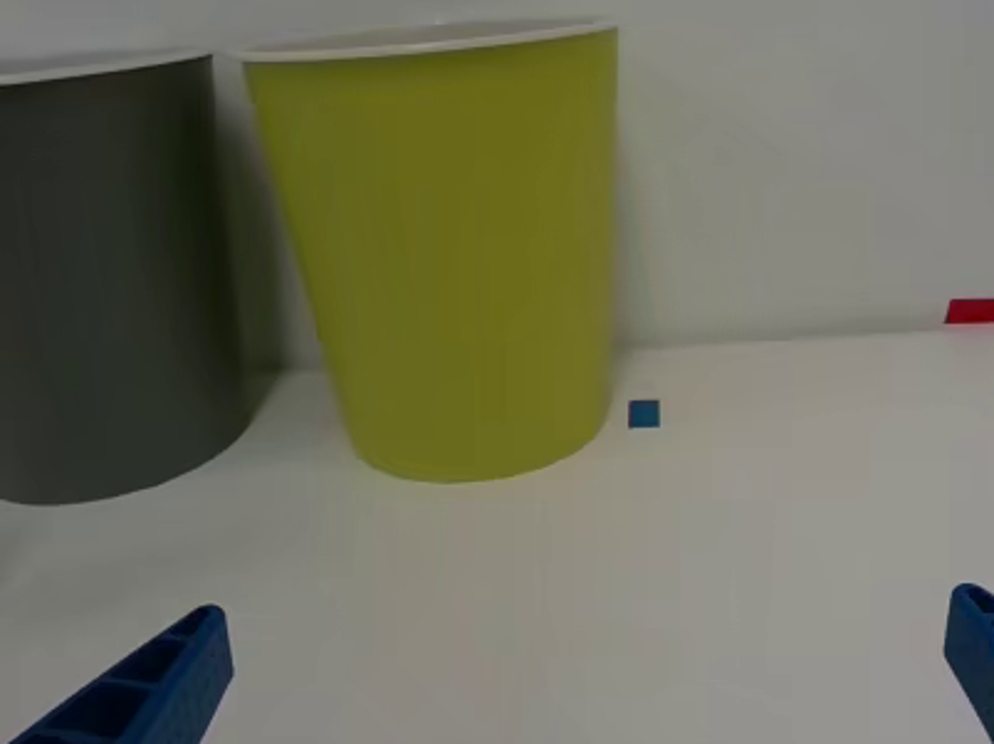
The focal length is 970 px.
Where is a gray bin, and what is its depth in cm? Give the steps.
Location: (117, 310)
Edges: (123, 58), (123, 490)
Span in pixels = 490 − 58 = 432 px
Real span ≈ 23.3 cm
Distance = focal length × real span ÷ span in pixels = 970 × 23.3 ÷ 432 = 52.3 cm
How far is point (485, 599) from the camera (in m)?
0.430
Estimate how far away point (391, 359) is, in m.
0.499
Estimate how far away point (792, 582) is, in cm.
42.5
